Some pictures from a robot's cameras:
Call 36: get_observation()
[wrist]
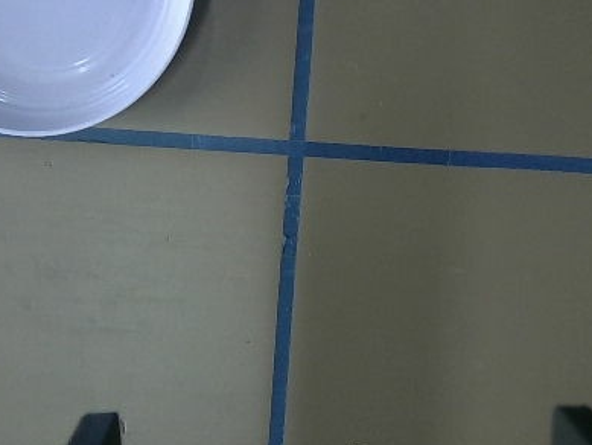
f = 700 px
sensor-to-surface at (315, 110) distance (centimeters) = 44.4
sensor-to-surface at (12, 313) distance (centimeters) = 46.7
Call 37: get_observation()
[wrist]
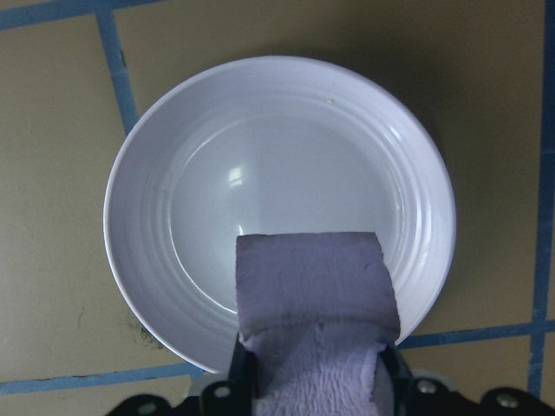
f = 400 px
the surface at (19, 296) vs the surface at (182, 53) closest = surface at (182, 53)
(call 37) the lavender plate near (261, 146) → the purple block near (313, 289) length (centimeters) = 11.3
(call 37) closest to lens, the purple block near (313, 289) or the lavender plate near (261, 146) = purple block
